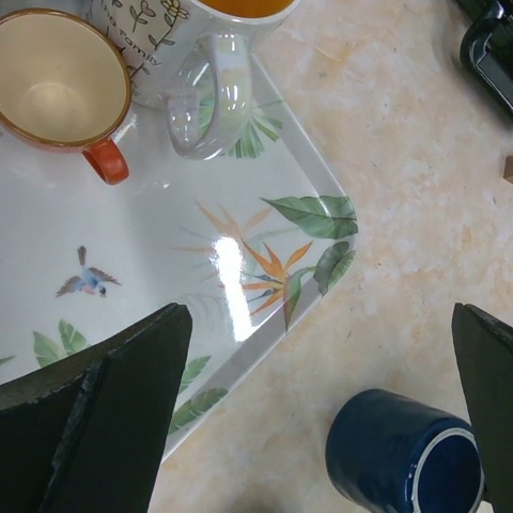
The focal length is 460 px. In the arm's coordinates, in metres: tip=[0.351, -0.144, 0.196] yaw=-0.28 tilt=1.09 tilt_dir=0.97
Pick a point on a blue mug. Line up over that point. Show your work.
Blue mug: pixel (401, 454)
Going straight down, the gripper lands at: (181, 316)
Gap right in the picture ≈ 0.132 m
Gap up in the picture ≈ -0.091 m
Picture right, in the arm's axes = (cos(yaw), sin(yaw)) = (cos(-0.28), sin(-0.28)) = (0.961, -0.276)
Picture up, in the arm's axes = (-sin(yaw), cos(yaw)) = (0.276, 0.961)
Move = gap right × picture right + gap up × picture up = 0.132 × (0.961, -0.276) + (-0.091) × (0.276, 0.961) = (0.102, -0.124) m
New position = tip + move = (0.351, -0.144) + (0.102, -0.124) = (0.453, -0.268) m
Length of the move = √(0.102² + (-0.124)²) = 0.161 m
Lined up before the move (within 0.02 m)? 0.161 ≥ 0.02, so no
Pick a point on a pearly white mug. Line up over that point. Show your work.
Pearly white mug: pixel (184, 40)
Going straight down, the gripper lands at: (181, 316)
Gap right in the picture ≈ -0.031 m
Gap up in the picture ≈ 0.124 m
Picture right, in the arm's axes = (cos(yaw), sin(yaw)) = (cos(-0.28), sin(-0.28)) = (0.961, -0.276)
Picture up, in the arm's axes = (-sin(yaw), cos(yaw)) = (0.276, 0.961)
Move = gap right × picture right + gap up × picture up = -0.031 × (0.961, -0.276) + 0.124 × (0.276, 0.961) = (0.004, 0.128) m
New position = tip + move = (0.351, -0.144) + (0.004, 0.128) = (0.355, -0.016) m
Length of the move = √(0.004² + 0.128²) = 0.128 m
Lined up before the move (within 0.02 m)? 0.128 ≥ 0.02, so no
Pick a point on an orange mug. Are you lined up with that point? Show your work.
Orange mug: pixel (52, 77)
Going straight down, the gripper lands at: (181, 316)
Gap right in the picture ≈ -0.082 m
Gap up in the picture ≈ 0.133 m
Picture right, in the arm's axes = (cos(yaw), sin(yaw)) = (cos(-0.28), sin(-0.28)) = (0.961, -0.276)
Picture up, in the arm's axes = (-sin(yaw), cos(yaw)) = (0.276, 0.961)
Move = gap right × picture right + gap up × picture up = -0.082 × (0.961, -0.276) + 0.133 × (0.276, 0.961) = (-0.042, 0.150) m
New position = tip + move = (0.351, -0.144) + (-0.042, 0.150) = (0.309, 0.006) m
Length of the move = √((-0.042)² + 0.150²) = 0.156 m
Lined up (within 0.02 m)? 0.156 ≥ 0.02, so no
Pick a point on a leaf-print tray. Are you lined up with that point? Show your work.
Leaf-print tray: pixel (20, 257)
Going straight down, the gripper lands at: (181, 316)
Gap right in the picture ≈ -0.090 m
Gap up in the picture ≈ 0.032 m
Picture right, in the arm's axes = (cos(yaw), sin(yaw)) = (cos(-0.28), sin(-0.28)) = (0.961, -0.276)
Picture up, in the arm's axes = (-sin(yaw), cos(yaw)) = (0.276, 0.961)
Move = gap right × picture right + gap up × picture up = -0.090 × (0.961, -0.276) + 0.032 × (0.276, 0.961) = (-0.078, 0.056) m
New position = tip + move = (0.351, -0.144) + (-0.078, 0.056) = (0.273, -0.088) m
Length of the move = √((-0.078)² + 0.056²) = 0.096 m
Lined up (within 0.02 m)? 0.096 ≥ 0.02, so no
